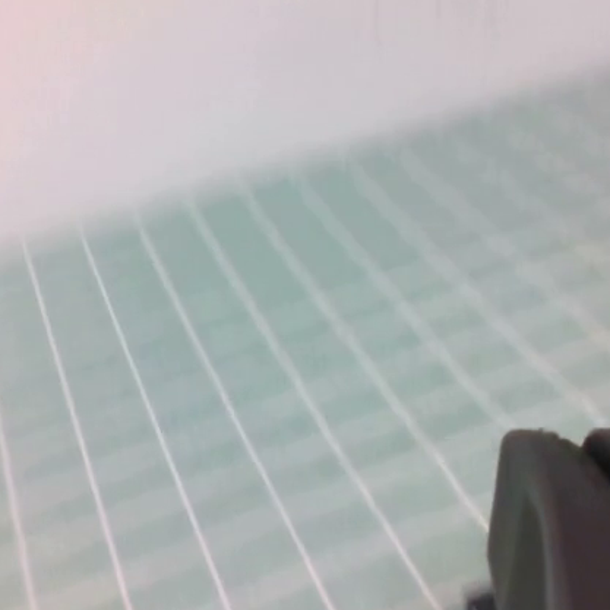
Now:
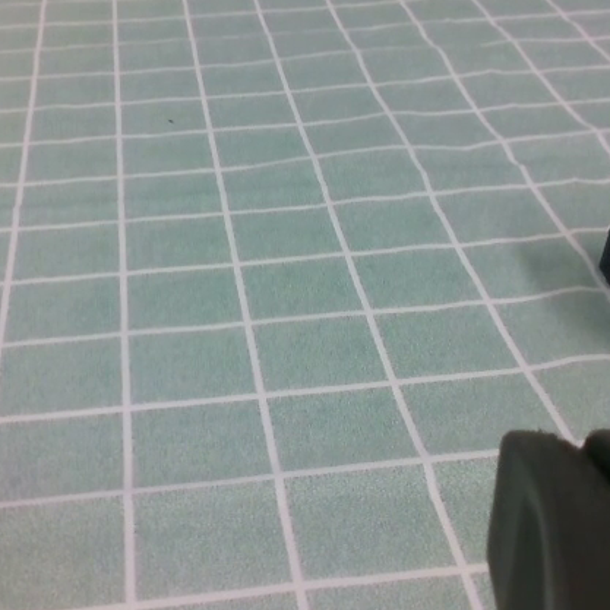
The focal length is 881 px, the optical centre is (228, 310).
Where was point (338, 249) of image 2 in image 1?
out of view
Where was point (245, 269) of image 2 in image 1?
out of view
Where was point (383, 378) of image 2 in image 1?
out of view
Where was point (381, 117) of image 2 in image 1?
[255, 462]
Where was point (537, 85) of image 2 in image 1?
[381, 390]
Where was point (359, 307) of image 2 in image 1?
out of view
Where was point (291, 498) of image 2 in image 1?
out of view
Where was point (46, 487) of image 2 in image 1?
out of view
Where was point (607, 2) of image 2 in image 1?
[423, 264]
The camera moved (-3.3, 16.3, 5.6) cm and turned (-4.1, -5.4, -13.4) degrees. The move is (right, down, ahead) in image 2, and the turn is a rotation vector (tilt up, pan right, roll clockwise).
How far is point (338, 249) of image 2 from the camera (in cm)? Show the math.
In image 1: out of view, so can't triangulate
Depth by eye ~ 38.2 cm
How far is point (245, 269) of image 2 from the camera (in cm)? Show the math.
In image 1: out of view, so can't triangulate
Depth by eye ~ 37.3 cm
